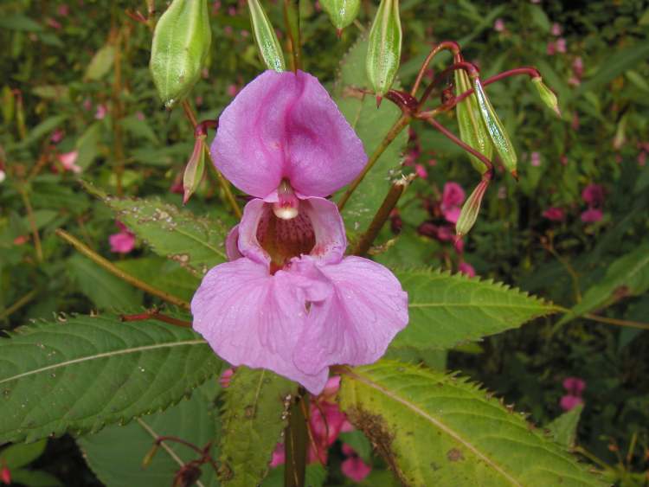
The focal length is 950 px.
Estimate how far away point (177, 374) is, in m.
0.133
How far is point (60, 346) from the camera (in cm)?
12.8
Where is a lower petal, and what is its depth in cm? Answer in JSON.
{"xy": [253, 318], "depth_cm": 11.2}
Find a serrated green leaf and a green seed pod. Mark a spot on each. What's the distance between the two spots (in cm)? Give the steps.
Serrated green leaf: pixel (369, 136), depth ≈ 15.2 cm
Green seed pod: pixel (472, 122), depth ≈ 12.0 cm
Gap across the image ≈ 1.2 cm
Depth gap = 15.2 - 12.0 = 3.2 cm
Distance = √(gap across the image² + depth gap²) = √(1.2² + 3.2²) = 3.4 cm
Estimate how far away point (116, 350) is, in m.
0.131
